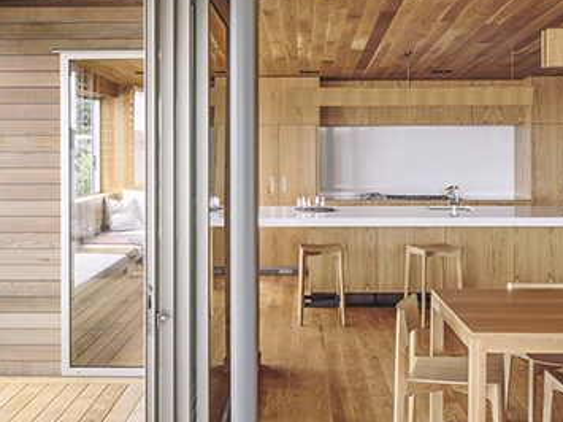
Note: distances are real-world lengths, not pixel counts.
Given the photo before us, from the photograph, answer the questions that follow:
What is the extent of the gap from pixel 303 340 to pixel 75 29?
2.88 m

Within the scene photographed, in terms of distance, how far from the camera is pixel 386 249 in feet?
21.2

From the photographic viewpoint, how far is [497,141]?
916 cm

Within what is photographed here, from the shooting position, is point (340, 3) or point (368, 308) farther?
point (368, 308)

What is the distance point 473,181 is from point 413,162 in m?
0.85

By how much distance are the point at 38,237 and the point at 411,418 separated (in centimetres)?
252

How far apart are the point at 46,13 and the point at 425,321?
4.04m

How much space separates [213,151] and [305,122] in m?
5.70

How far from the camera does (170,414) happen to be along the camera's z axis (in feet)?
8.02

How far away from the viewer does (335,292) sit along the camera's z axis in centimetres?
656

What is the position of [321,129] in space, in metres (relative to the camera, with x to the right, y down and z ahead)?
(0.53, -1.09, 9.04)

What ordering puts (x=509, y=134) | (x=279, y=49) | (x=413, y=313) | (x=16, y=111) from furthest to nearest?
1. (x=509, y=134)
2. (x=279, y=49)
3. (x=16, y=111)
4. (x=413, y=313)

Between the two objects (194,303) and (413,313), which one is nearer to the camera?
(194,303)

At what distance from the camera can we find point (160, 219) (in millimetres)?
2393

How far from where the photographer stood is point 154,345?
2.30 metres

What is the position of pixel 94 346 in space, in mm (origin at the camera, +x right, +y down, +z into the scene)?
(-1243, 900, 4465)

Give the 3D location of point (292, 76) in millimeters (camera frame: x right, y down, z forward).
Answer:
(135, -1663, 8385)

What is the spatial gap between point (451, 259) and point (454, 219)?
0.56 m

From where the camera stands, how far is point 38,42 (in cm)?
429

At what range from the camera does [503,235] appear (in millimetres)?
6309

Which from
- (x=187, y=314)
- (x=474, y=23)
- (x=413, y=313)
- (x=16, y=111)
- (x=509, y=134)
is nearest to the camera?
(x=187, y=314)

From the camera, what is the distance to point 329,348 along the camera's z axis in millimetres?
5182

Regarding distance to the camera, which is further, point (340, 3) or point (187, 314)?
point (340, 3)
